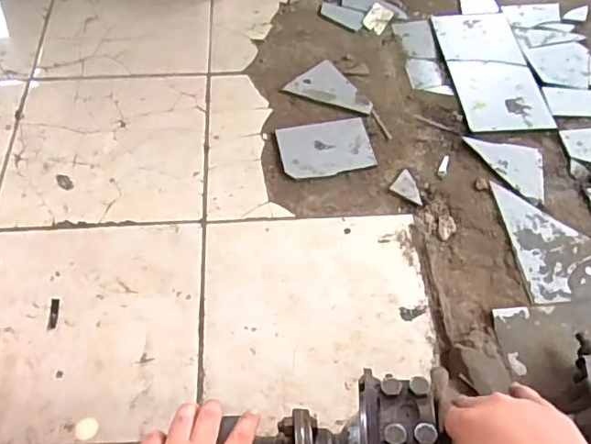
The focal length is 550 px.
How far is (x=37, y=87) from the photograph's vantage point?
1152 millimetres

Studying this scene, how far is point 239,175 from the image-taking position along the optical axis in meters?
1.075

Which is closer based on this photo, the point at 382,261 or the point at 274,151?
the point at 382,261

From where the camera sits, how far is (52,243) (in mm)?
992

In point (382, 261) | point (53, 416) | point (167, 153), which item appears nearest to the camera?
point (53, 416)

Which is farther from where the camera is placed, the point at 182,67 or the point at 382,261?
the point at 182,67

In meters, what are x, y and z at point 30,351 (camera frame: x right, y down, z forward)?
(-0.427, 0.209, 0.893)

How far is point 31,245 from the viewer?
99.1cm

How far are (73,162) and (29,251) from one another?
195mm

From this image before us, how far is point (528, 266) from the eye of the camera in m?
0.968

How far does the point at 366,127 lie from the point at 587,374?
23.50 inches

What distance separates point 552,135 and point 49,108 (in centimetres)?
101.9

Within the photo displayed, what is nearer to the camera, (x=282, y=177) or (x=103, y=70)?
(x=282, y=177)

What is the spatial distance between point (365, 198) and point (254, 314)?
30.9 centimetres

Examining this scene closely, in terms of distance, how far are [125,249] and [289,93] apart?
471mm

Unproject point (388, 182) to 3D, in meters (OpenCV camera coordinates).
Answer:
(0.181, -0.077, 1.075)

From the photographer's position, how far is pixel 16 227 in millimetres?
1002

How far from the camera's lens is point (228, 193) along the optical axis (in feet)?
3.462

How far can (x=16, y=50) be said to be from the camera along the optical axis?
3.903 ft

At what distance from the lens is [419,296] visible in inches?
37.57

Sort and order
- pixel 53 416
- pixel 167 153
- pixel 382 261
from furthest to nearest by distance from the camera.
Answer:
pixel 167 153 → pixel 382 261 → pixel 53 416

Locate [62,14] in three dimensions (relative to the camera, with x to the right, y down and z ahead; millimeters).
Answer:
(-524, -467, 1246)

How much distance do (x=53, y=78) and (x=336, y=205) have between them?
2.167 ft
